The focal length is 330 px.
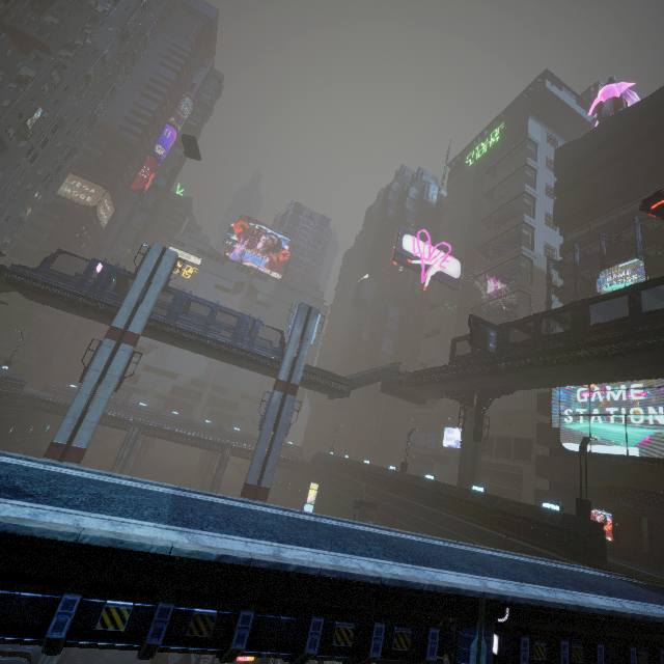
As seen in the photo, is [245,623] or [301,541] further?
[301,541]

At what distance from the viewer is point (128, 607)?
5191 mm

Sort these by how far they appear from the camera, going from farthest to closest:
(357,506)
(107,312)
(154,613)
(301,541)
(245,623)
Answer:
1. (357,506)
2. (107,312)
3. (301,541)
4. (245,623)
5. (154,613)

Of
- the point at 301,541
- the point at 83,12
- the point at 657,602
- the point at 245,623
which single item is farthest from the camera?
the point at 83,12

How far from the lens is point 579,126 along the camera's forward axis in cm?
6094

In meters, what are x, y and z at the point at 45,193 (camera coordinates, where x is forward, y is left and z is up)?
(54.25, 46.88, 22.63)

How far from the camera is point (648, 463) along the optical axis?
25.0 metres

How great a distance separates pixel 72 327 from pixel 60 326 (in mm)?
3012

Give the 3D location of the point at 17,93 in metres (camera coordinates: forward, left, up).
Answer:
(45.44, 43.09, 32.59)

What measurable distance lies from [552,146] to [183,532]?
77.0m

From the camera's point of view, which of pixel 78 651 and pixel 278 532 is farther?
pixel 78 651

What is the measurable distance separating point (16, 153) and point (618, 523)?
7908 cm

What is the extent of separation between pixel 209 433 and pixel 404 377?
44380 millimetres

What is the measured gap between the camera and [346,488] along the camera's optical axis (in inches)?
1587

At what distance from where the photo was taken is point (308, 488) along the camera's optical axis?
5047 cm

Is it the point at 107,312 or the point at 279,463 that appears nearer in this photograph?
the point at 107,312

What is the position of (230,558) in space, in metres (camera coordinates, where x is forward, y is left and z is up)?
(5.29, 1.61, -3.61)

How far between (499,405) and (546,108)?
5452 cm

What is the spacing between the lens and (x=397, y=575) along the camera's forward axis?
6.47 m

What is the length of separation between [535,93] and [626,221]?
41419mm

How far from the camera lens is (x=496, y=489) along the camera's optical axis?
128ft

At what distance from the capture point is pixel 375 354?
7281cm

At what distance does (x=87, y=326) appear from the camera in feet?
260
